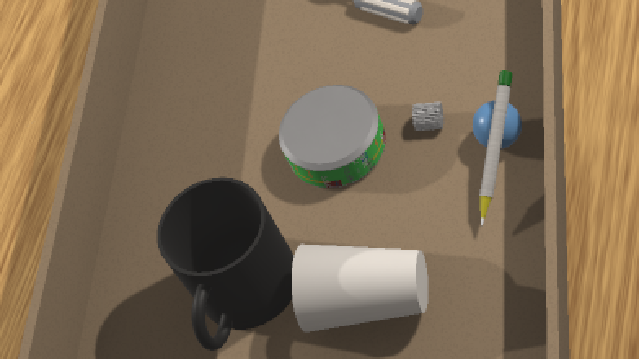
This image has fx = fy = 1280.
Operator: What distance separates the screwdriver located at (378, 2) from the camera? Roughly is fine. Reply in plain English.
Robot: The camera is 1.12 meters from the screwdriver located at (378, 2).
Operator: Of the two, the spot at (106, 216) and the cup located at (356, 284), which is closest to the camera? Reply in plain English.
Robot: The cup located at (356, 284), I think.
Operator: How far off is the spot at (436, 201) from whoever took this picture? Roughly is fine. Reply in plain English.
Robot: It's 1.02 meters away.
Operator: the depth at the ball located at (486, 119)? Roughly is fine. Reply in plain English.
Robot: About 1.01 meters.
Operator: I need the depth offset of the spot at (202, 75) relative to the spot at (349, 327), please. Roughly is fine. Reply in plain English.
Robot: 0.18 meters, approximately.
